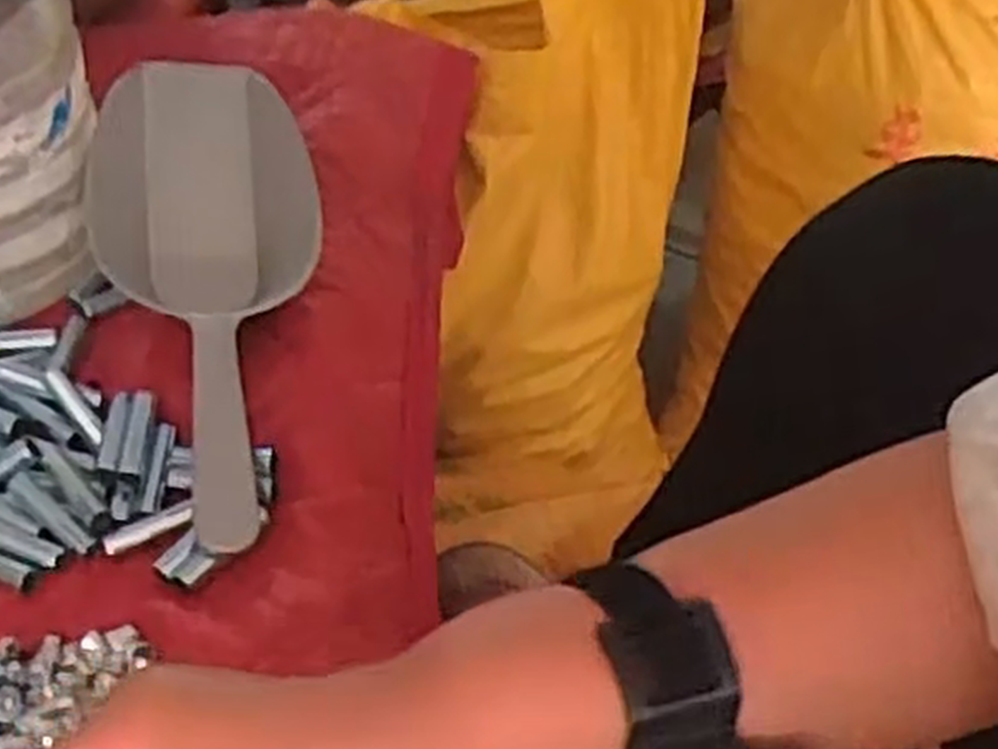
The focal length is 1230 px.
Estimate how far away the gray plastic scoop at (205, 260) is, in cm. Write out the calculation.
Endpoints: (212, 64), (212, 558)
Actual size ~ 23.7 cm
Apparent size = 558 - 64 = 494 px
Distance from the camera = focal length * actual size / apparent size = 1230 * 23.7 / 494 = 59.0 cm
